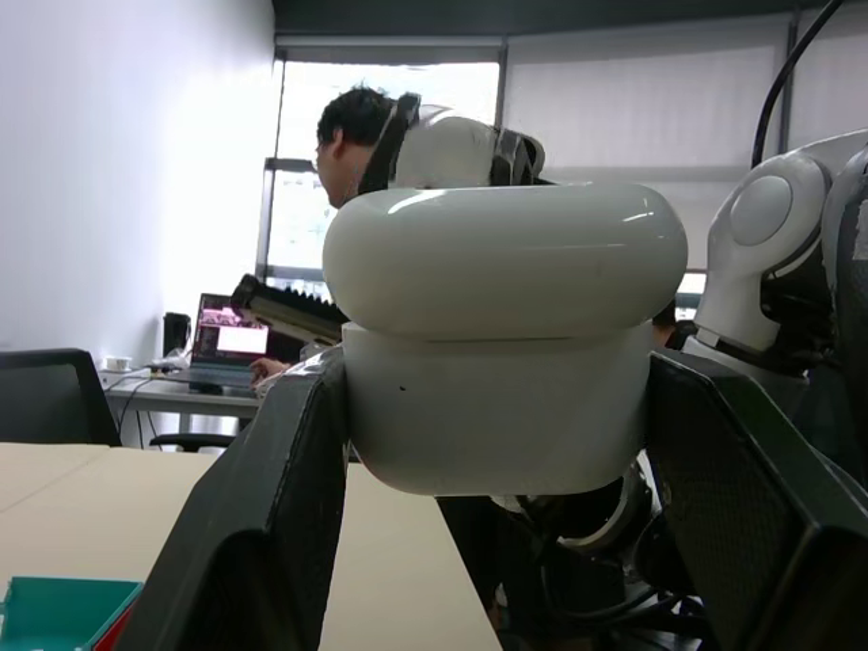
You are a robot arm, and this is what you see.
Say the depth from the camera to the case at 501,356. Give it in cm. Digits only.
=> 8.6
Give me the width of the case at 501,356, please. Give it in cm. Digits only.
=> 5.2
